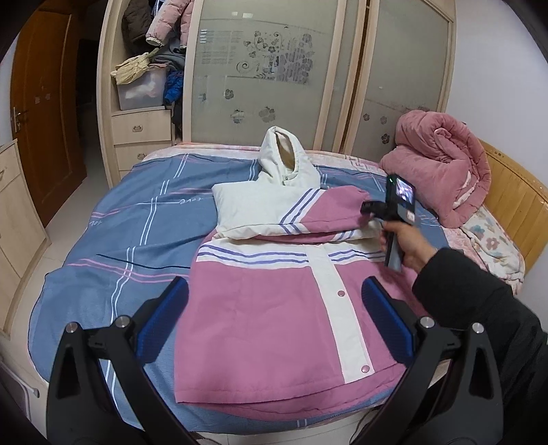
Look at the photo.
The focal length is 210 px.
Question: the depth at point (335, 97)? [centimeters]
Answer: 107.6 cm

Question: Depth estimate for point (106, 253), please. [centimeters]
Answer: 35.5 cm

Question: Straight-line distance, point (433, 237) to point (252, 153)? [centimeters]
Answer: 91.8 cm

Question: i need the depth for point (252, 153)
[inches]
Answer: 40.5 in

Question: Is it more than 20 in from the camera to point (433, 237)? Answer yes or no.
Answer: yes

